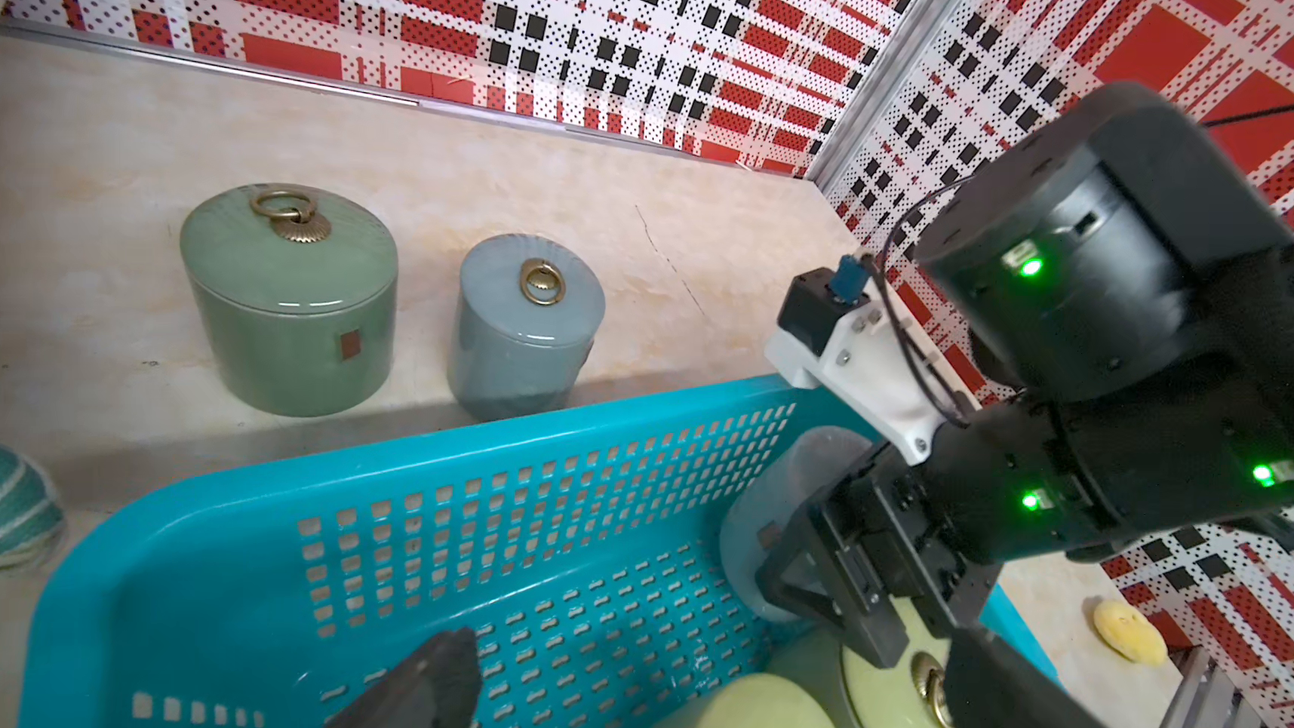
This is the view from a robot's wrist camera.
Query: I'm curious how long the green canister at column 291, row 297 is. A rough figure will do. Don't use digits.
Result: one hundred twelve millimetres
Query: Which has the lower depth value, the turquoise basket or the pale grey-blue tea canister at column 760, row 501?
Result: the turquoise basket
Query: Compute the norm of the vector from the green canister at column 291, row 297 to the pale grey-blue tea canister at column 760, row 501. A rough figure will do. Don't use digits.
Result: two hundred forty-four millimetres
